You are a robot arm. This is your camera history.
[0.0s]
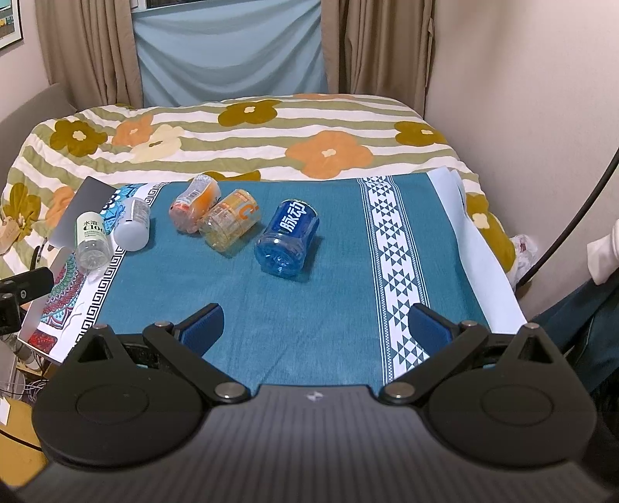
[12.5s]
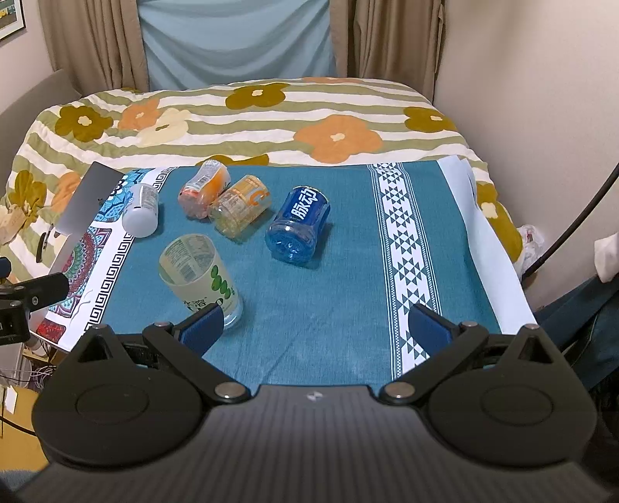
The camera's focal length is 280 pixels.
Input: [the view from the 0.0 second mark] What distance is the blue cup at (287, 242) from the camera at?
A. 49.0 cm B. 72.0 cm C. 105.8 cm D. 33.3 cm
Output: D
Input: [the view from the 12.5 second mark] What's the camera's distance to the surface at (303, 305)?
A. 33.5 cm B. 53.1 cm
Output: A
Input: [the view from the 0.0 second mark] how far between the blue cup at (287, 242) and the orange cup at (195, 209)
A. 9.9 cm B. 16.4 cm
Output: B
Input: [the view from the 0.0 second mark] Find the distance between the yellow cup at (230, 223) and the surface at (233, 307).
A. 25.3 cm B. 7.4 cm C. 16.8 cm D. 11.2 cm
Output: D
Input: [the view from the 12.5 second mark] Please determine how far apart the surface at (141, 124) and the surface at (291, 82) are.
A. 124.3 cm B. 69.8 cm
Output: B
